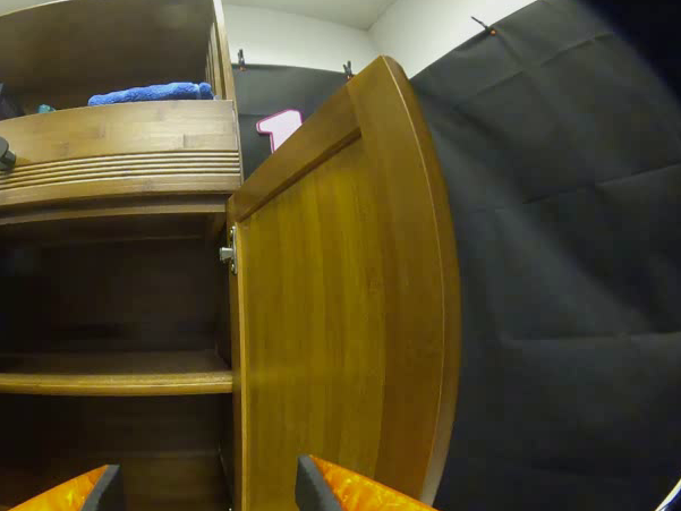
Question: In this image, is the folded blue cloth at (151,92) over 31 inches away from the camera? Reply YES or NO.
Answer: NO.

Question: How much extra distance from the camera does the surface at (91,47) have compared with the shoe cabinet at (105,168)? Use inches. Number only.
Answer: 8.1

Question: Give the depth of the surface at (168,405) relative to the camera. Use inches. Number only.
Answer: 25.9

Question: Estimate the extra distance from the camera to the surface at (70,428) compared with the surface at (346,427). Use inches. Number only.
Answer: 14.6

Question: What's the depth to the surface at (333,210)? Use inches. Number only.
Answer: 7.8

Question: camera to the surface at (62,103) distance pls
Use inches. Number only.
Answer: 26.5

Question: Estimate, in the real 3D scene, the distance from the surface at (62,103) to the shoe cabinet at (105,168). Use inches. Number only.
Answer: 25.4

